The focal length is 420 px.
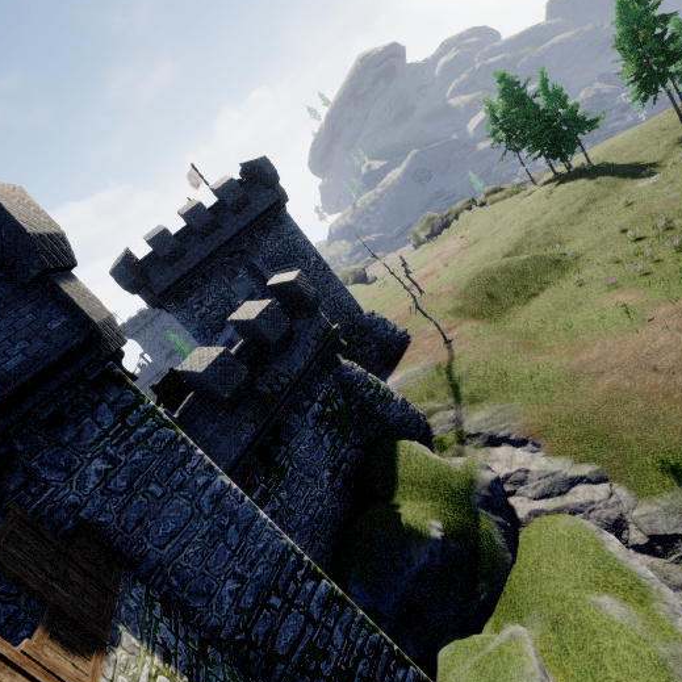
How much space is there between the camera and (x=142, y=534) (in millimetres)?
7936

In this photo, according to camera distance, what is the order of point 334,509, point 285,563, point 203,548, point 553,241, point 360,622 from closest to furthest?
point 203,548
point 285,563
point 360,622
point 334,509
point 553,241

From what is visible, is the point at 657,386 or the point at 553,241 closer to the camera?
the point at 657,386

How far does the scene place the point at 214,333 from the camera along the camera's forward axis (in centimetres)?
2609

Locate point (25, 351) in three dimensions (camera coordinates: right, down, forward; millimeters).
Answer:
(-5388, 172, 6950)

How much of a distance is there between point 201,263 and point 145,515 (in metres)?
19.4

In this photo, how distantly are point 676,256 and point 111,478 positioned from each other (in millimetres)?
26517

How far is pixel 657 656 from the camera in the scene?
8.82 meters

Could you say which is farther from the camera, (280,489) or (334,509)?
(334,509)

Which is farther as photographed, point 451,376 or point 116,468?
point 451,376

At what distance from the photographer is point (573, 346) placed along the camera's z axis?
2037 cm

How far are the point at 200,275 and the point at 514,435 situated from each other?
19.0m

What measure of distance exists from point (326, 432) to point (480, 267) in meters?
19.9

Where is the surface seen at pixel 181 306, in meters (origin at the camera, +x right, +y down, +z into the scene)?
(-9.76, -2.13, 25.23)

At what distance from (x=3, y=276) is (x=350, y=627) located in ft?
34.9

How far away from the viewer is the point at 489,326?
1000 inches

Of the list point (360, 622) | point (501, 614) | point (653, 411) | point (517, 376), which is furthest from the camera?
point (517, 376)

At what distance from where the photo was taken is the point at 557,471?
1558 cm

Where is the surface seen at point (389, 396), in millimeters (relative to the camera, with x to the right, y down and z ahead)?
(2254, 2557, 20121)

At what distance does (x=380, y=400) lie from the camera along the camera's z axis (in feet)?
65.2

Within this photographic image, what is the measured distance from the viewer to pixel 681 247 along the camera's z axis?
21.6m

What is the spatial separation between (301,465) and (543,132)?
44122mm

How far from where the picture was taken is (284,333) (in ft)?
54.5
